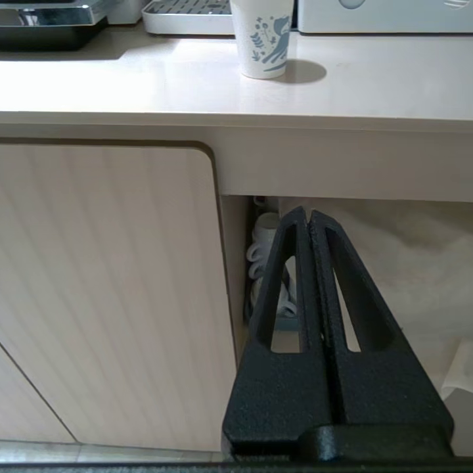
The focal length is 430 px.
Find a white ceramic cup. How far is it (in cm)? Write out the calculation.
Location: (254, 23)
Edges: (236, 39), (288, 39)
Apparent span = 288 − 236 = 52 px
Real span ≈ 5.7 cm
Depth = focal length × real span / apparent span = 430 × 5.7 / 52 = 47.1 cm
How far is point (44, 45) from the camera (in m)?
0.546
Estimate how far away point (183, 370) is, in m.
0.746
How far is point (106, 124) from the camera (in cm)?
43.6
